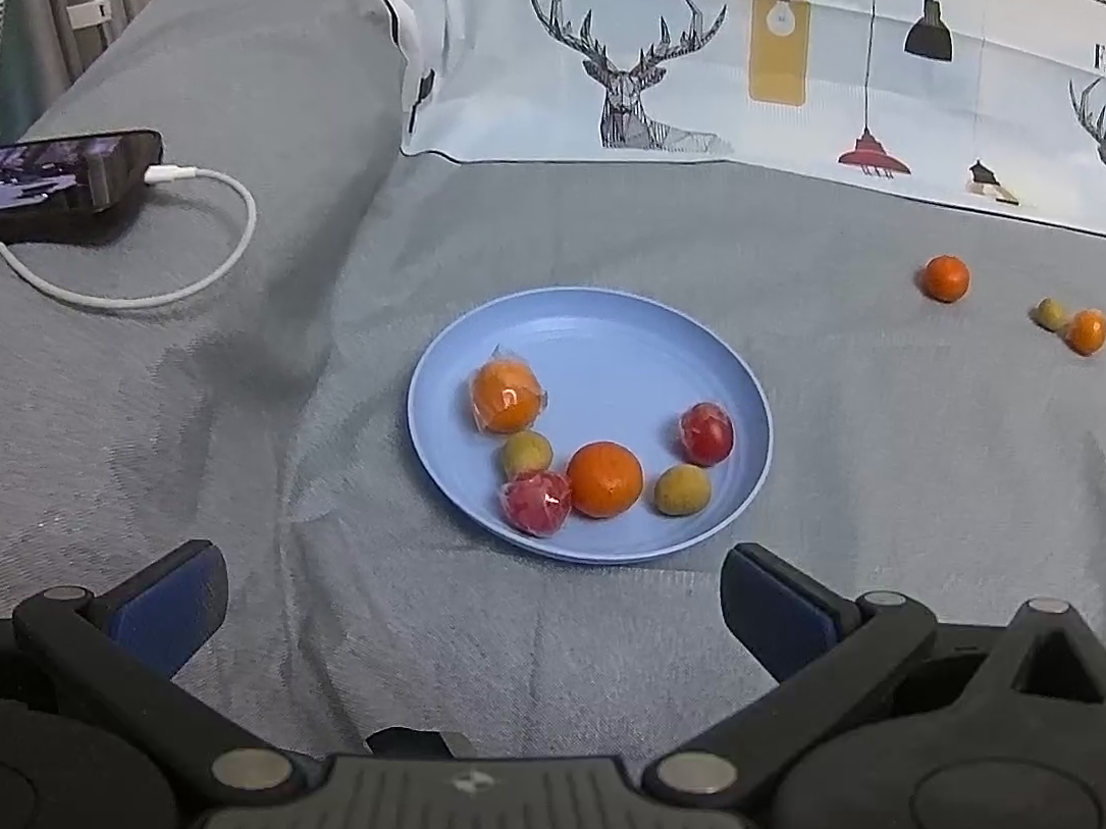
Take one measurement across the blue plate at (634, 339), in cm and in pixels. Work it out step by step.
Real size ≈ 19.9 cm
Edges: (407, 426), (772, 426)
Size in the image = 772 − 407 = 365 px
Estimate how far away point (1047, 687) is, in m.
0.07
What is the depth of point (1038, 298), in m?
0.52
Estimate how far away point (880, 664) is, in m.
0.08
